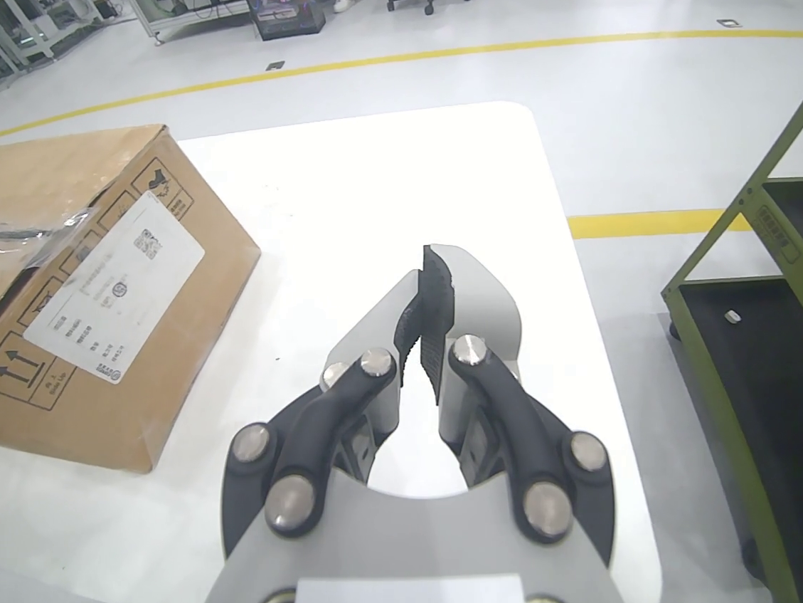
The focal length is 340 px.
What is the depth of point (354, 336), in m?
0.097
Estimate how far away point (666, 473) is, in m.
0.701
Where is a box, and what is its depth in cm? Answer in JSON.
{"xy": [92, 265], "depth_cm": 22.7}
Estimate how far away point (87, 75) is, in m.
2.711
